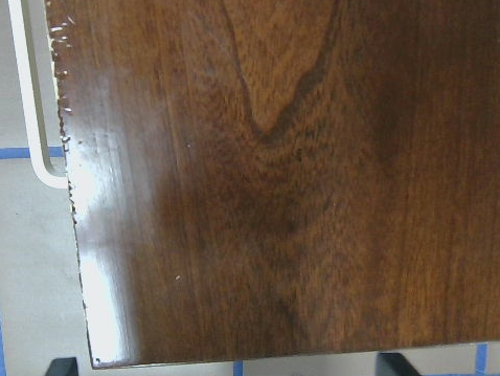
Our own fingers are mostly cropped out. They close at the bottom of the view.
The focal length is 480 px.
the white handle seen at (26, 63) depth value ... 0.287 m.
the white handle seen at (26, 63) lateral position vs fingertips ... 0.108 m to the left.
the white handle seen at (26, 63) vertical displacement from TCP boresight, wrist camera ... 0.118 m up.
